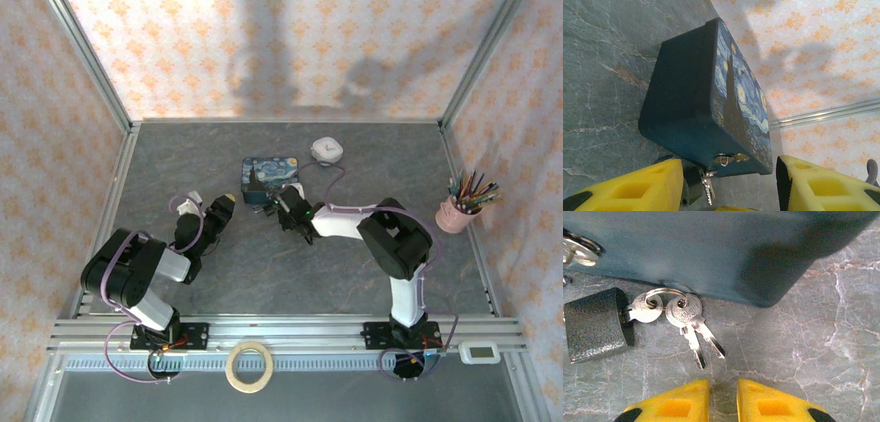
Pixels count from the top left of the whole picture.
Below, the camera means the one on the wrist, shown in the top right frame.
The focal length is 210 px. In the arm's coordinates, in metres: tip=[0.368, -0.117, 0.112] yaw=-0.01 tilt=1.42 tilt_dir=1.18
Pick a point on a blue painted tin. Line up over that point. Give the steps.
Blue painted tin: at (689, 101)
Where the gripper would land: (577, 190)
Offset right in the picture ≈ 0.020 m
Offset up in the picture ≈ 0.065 m
Picture right, in the arm's axes = (cos(yaw), sin(yaw)) = (cos(-0.01), sin(-0.01)) = (1.000, -0.010)
Picture up, in the arm's axes = (-sin(yaw), cos(yaw)) = (0.010, 1.000)
Move = offset right × picture right + offset up × picture up = 0.020 × (1.000, -0.010) + 0.065 × (0.010, 1.000) = (0.021, 0.065) m
Target = tip + move = (0.368, -0.117) + (0.021, 0.065) = (0.389, -0.052) m
Length of the move = √(0.021² + 0.065²) = 0.068 m
Lined up already (within 0.02 m)? 0.068 ≥ 0.02, so no
